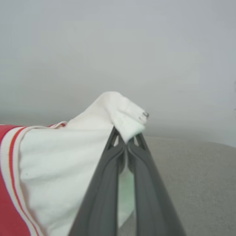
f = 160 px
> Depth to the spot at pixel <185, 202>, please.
310 mm
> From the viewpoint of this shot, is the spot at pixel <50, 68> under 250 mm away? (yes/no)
no
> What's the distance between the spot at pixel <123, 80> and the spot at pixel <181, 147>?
263 mm
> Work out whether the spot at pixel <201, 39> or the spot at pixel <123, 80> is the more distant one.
the spot at pixel <123, 80>
